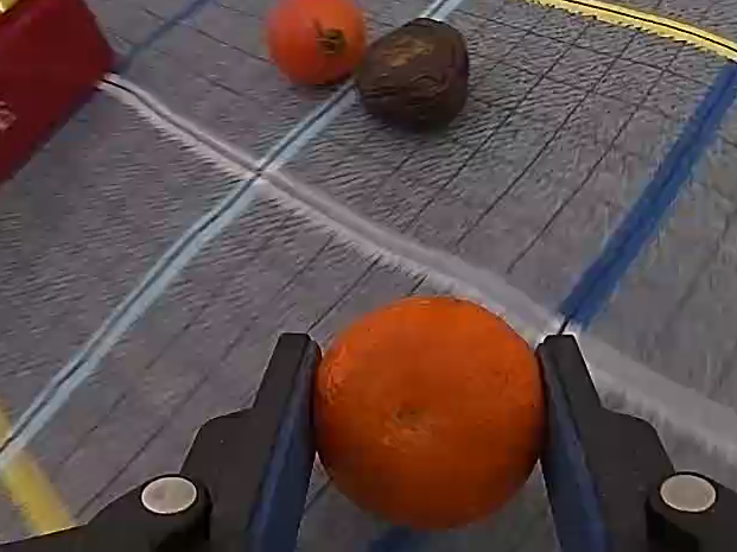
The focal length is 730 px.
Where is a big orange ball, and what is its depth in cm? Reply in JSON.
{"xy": [426, 404], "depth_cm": 10.3}
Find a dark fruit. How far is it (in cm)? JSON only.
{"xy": [413, 77], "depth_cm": 20.1}
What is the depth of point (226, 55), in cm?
26.3
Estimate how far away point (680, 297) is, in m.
0.158
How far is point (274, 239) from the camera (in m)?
0.195
